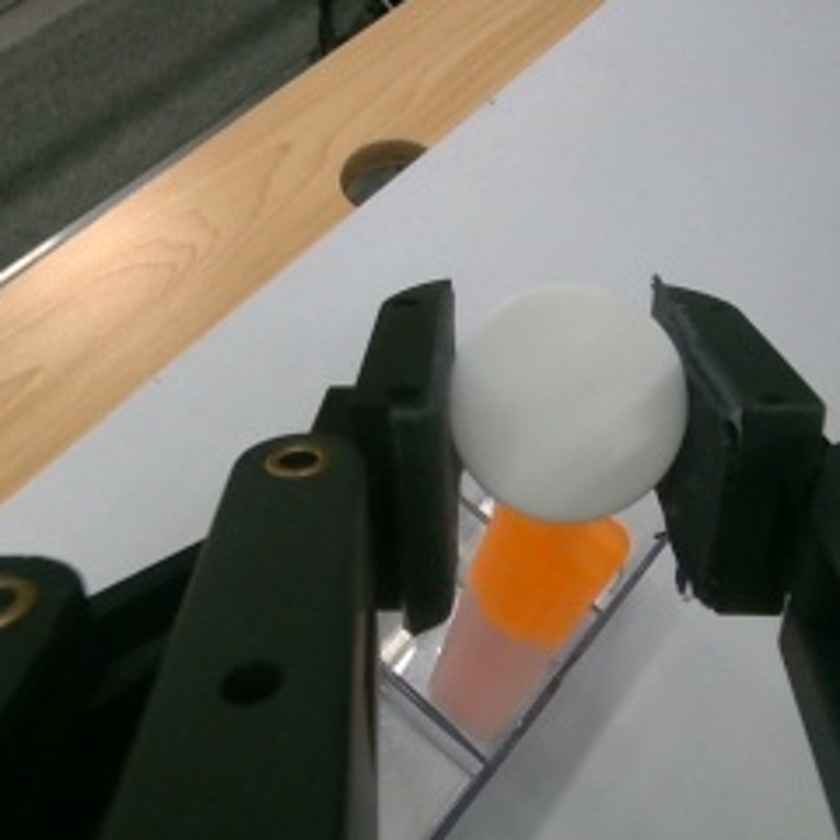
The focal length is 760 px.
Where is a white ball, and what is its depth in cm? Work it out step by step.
Location: (568, 376)
Endpoints: (568, 285), (568, 519)
Span in pixels = 519 - 285 = 234 px
True span ≈ 2.9 cm
Distance = focal length × true span / span in pixels = 760 × 2.9 / 234 = 9.4 cm
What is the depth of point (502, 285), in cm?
31.2
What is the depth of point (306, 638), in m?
0.056
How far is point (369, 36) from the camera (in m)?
0.413
